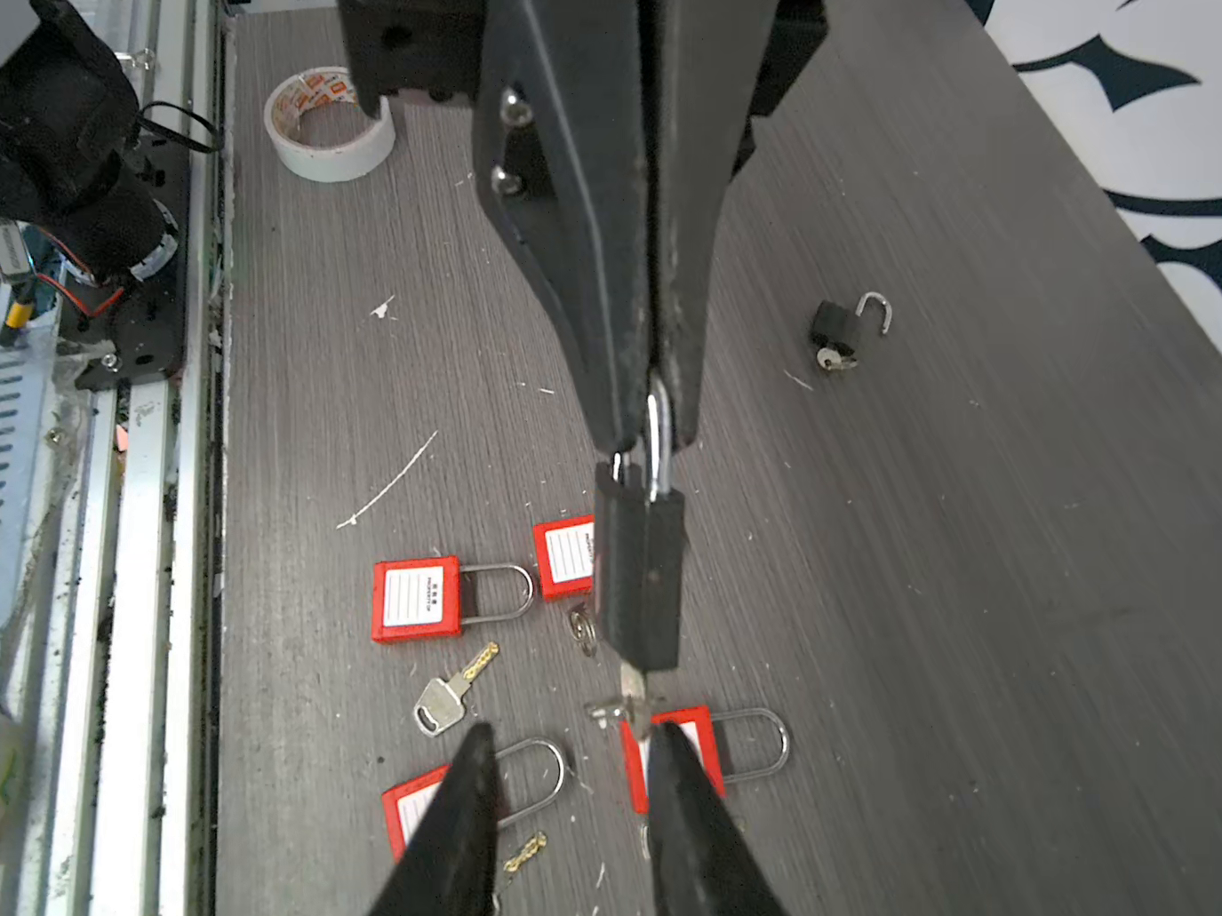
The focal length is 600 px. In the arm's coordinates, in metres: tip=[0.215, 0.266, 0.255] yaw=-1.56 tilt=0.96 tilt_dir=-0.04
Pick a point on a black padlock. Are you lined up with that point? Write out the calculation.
Black padlock: at (642, 573)
Where the gripper would land if lowered vertically: (542, 751)
Gap right in the image ~ 0.011 m
Gap up in the image ~ 0.024 m
Image right, in the arm's axes = (cos(yaw), sin(yaw)) = (cos(-1.56), sin(-1.56)) = (0.011, -1.000)
Image up, in the arm's axes = (-sin(yaw), cos(yaw)) = (1.000, 0.011)
Move = gap right * image right + gap up * image up = 0.011 * (0.011, -1.000) + 0.024 * (1.000, 0.011) = (0.024, -0.011) m
Goal = tip + move = (0.215, 0.266) + (0.024, -0.011) = (0.239, 0.255) m
Distance to move = sqrt(0.024**2 + (-0.011)**2) = 0.026 m
Lined up (within 0.02 m)? 0.026 >= 0.02, so no
